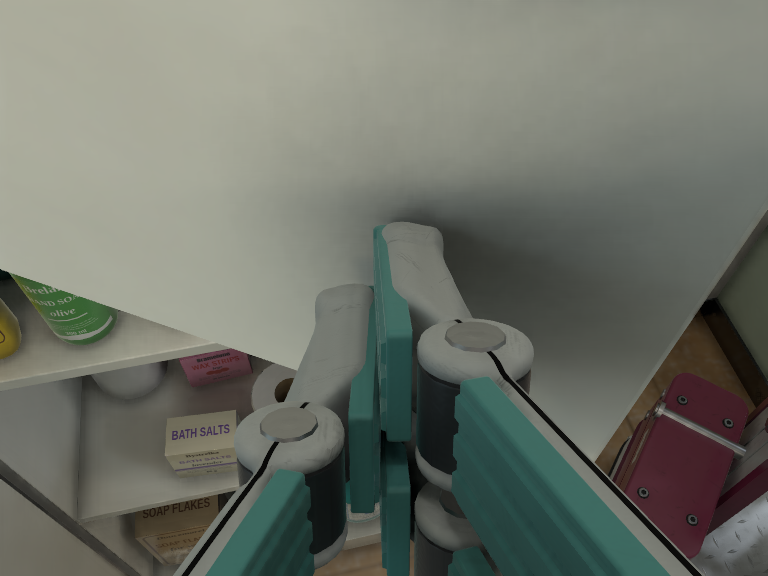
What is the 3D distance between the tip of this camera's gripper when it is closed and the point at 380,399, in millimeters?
30

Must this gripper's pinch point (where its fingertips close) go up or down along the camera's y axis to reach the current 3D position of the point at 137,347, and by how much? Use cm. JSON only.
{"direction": "down", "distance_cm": 4.1}

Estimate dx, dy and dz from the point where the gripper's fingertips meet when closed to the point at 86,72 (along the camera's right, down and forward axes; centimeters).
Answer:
(-5.8, -5.7, 0.7)

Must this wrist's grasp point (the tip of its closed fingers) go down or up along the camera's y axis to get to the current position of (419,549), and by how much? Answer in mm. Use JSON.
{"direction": "down", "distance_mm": 24}

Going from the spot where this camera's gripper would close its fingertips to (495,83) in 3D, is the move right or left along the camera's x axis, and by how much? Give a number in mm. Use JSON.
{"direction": "right", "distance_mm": 18}

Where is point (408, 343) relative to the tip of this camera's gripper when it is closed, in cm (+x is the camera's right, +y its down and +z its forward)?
(0.4, -0.6, -3.8)

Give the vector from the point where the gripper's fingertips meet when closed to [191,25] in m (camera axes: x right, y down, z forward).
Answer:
(-0.032, -0.059, -0.013)

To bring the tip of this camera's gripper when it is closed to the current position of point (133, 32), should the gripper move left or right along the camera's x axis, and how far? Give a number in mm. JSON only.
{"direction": "left", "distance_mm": 44}

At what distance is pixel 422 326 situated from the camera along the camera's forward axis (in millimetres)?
99

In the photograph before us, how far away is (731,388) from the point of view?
1.527m

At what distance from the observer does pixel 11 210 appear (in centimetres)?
19.6

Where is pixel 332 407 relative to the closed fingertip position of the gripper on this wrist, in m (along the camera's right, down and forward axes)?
(-0.007, 0.004, -0.028)

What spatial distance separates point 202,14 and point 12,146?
3.26 inches

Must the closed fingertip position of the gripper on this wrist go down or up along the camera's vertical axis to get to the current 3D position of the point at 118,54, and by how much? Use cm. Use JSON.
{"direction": "up", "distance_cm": 5.8}

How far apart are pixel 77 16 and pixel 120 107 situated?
2.1 centimetres

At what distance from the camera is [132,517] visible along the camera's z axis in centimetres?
114.0

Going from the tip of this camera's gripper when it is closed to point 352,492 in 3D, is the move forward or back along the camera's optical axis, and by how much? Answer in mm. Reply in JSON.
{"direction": "back", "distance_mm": 28}

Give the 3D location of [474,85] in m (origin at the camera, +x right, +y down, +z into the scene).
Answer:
(0.014, -0.031, 0.106)

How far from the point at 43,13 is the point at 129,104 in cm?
2.2

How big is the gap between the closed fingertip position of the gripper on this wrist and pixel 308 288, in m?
0.047
